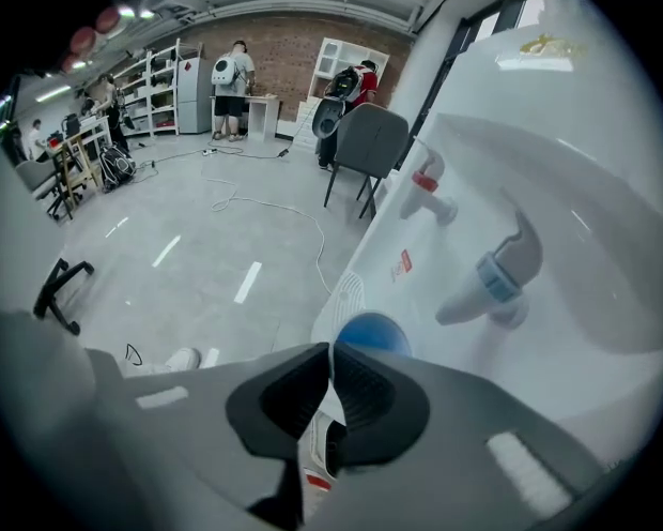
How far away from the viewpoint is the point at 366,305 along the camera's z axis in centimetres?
27.3

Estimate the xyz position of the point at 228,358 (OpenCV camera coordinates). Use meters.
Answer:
(-0.393, 0.356, 0.511)

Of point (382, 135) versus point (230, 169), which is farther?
point (230, 169)

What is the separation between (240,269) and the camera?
0.759m

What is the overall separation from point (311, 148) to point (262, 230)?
213.1 centimetres

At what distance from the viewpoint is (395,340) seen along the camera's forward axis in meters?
0.117

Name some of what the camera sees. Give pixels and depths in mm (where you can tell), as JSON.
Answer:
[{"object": "cup", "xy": [371, 334]}, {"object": "blue-banded tap", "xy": [492, 279]}, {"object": "red tap", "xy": [428, 192], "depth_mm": 121}, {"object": "grey chair", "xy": [369, 137], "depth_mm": 785}]

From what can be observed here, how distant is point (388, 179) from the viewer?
1.188 m

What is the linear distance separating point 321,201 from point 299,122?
175.3 cm

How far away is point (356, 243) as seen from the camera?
113.6 cm

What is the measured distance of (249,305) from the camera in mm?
666

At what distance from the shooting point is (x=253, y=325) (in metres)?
0.621

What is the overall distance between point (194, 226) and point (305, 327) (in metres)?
0.920

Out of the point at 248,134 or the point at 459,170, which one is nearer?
the point at 459,170

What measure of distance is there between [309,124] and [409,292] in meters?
2.834

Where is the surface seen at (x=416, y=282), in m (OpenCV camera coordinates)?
(0.093, 0.019, 0.166)

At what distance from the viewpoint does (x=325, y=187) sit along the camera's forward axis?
157.6 cm

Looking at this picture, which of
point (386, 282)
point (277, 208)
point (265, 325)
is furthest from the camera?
point (277, 208)
